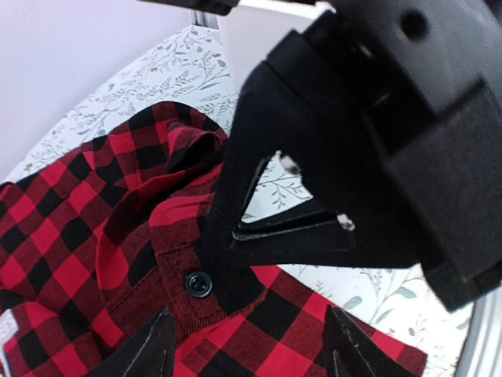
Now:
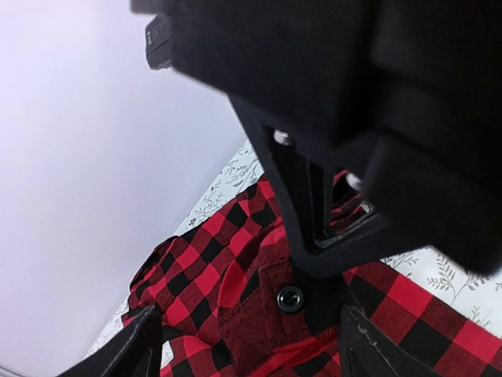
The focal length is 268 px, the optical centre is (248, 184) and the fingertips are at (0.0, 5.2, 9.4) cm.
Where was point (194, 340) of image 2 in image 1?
[37, 307]
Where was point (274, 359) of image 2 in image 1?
[186, 341]
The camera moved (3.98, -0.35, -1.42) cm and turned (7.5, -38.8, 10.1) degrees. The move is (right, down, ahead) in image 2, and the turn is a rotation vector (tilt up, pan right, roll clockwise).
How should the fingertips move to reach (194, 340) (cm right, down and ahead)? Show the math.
Same point in image 1: (37, 307)
Lens distortion: too large to triangulate
Estimated depth ≈ 29.9 cm
Right of the camera ≈ -7.0 cm
Down from the camera ≈ 19.9 cm
From the fingertips = (right, down, depth) − fingertips = (-7.0, 19.9, 29.9) − (0.0, 5.2, 9.4) = (-7.0, 14.7, 20.5) cm
Would the fingertips close on that exact spot? no
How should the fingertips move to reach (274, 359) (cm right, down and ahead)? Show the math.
Same point in image 1: (186, 341)
Lens distortion: large, but it mostly cancels out here
With the camera's turn undone = (186, 341) rotated by (-7.5, 38.8, -10.1) degrees = (422, 410)
Disparity in x = 422 − 274 = 148 px
Pixels from centre = 422 − 248 = 174 px
Depth = (focal length × move right − pixels from centre × move ahead) / disparity = (268 × 3.98 − 174 × (-1.42)) / 148 = (1066.64 − (-247.08)) / 148 = 1313.72 / 148 = 8.9 cm
Right of the camera ≈ 1.0 cm
Down from the camera ≈ 6.8 cm
From the fingertips = (right, down, depth) − fingertips = (1.0, 6.8, 8.9) − (0.0, 5.2, 9.4) = (1.0, 1.6, -0.5) cm
Would the fingertips close on that exact spot? maybe
